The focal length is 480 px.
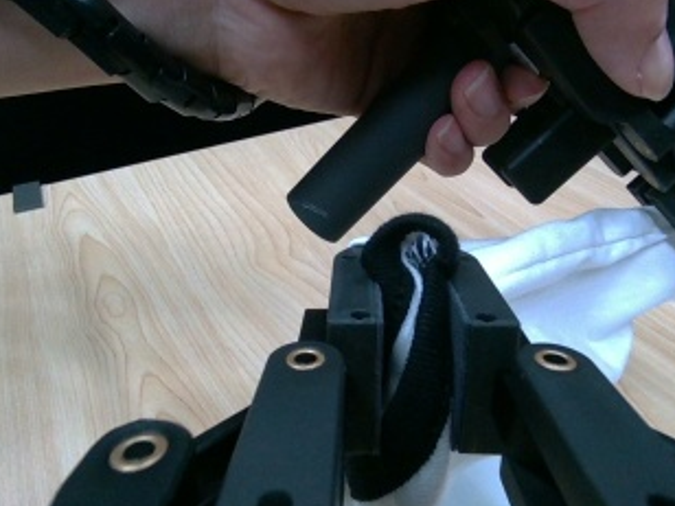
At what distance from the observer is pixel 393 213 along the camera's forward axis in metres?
0.396

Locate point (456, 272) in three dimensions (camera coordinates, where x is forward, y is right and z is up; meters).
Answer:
(0.092, 0.023, -0.004)

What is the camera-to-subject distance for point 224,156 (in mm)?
472

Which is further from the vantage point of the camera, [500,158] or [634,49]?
[500,158]

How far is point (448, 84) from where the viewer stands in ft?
0.466

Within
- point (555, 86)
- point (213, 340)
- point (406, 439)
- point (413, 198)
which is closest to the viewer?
point (406, 439)

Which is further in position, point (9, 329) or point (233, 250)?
point (233, 250)

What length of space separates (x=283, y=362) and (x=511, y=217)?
362 mm

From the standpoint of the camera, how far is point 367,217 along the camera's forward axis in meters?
0.391

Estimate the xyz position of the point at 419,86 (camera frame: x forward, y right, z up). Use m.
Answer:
(0.144, 0.025, 0.051)

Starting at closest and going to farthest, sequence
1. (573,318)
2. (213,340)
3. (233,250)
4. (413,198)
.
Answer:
1. (573,318)
2. (213,340)
3. (233,250)
4. (413,198)

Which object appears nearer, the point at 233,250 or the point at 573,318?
the point at 573,318

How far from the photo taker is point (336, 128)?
0.531 meters

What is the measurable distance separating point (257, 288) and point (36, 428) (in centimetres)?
14.1

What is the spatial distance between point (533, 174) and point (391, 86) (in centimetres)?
5.2

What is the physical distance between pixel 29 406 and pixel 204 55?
21.8cm

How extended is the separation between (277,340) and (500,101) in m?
0.196

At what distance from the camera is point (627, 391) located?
0.258 metres

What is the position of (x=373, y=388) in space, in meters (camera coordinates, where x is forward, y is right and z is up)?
(0.076, 0.006, -0.022)

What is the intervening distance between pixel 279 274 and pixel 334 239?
0.588 ft

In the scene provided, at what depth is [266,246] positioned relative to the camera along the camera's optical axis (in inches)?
14.11

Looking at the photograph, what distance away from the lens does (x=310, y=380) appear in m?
0.066

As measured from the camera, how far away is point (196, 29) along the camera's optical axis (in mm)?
124
